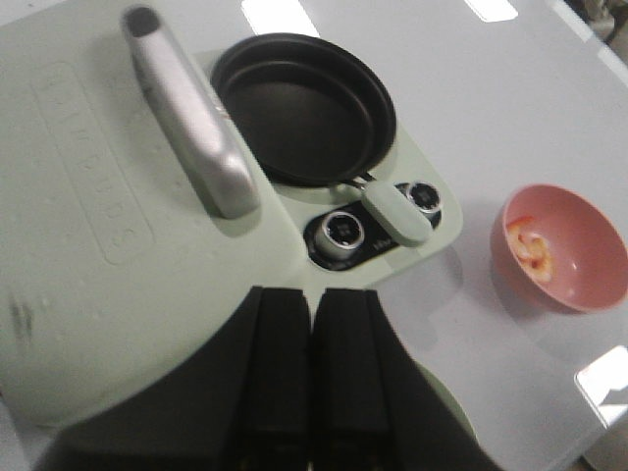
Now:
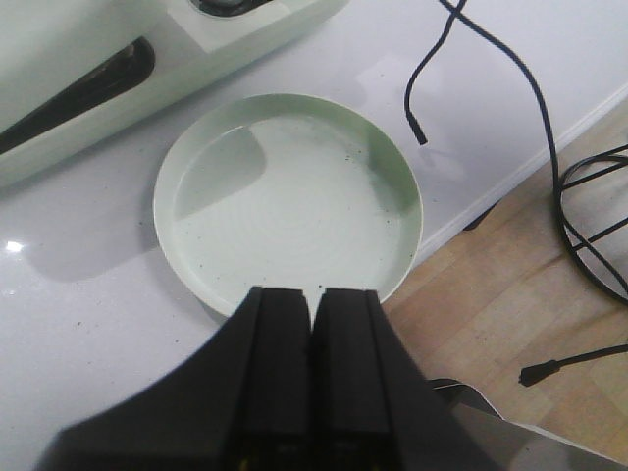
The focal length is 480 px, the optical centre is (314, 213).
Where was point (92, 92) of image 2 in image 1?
hidden
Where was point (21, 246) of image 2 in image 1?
out of view
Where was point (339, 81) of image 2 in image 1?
[415, 322]
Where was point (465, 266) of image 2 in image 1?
hidden
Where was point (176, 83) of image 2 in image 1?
hidden
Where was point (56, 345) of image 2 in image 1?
out of view
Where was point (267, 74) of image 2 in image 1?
hidden
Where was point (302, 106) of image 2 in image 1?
hidden
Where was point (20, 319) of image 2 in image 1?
out of view
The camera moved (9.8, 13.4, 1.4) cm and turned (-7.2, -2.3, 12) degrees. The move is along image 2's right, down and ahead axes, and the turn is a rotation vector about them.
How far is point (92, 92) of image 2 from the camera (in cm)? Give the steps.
Same point in image 1: hidden, so can't triangulate
Estimated depth ≈ 30.5 cm
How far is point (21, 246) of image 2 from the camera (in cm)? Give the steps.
Same point in image 1: out of view, so can't triangulate
Estimated depth ≈ 31.5 cm
